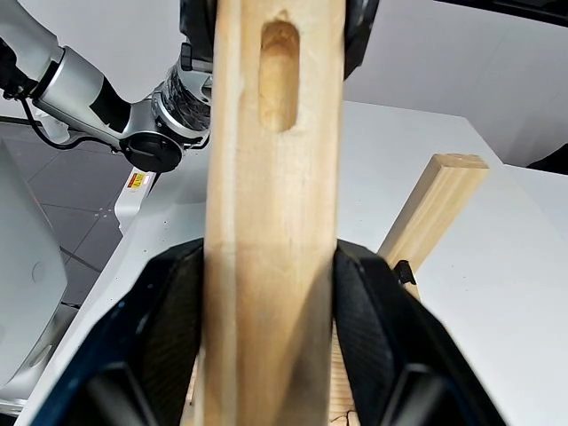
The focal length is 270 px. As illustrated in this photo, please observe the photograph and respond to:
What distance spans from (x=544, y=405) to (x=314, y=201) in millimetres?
431

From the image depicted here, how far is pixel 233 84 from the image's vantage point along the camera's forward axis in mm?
81

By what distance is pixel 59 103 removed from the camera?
0.954 feet

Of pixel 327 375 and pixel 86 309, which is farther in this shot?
pixel 86 309

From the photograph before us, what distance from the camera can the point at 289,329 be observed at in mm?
78

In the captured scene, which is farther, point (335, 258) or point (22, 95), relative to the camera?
point (22, 95)

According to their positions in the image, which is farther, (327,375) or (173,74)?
(173,74)

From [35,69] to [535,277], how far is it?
719mm

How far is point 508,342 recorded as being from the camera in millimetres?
355

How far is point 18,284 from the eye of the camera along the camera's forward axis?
0.241 metres

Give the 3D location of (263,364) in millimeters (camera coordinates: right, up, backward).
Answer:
(-4, -39, -77)

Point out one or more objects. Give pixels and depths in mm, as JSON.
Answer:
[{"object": "mortise", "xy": [280, 48], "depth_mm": 85}]

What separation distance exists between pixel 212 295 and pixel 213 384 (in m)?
0.025

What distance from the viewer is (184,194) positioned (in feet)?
1.572

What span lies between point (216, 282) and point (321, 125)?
0.058 metres

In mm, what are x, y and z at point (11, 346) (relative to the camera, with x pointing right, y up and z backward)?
(-245, -110, -244)

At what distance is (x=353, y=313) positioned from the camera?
7.1 cm

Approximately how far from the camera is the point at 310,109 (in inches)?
3.24
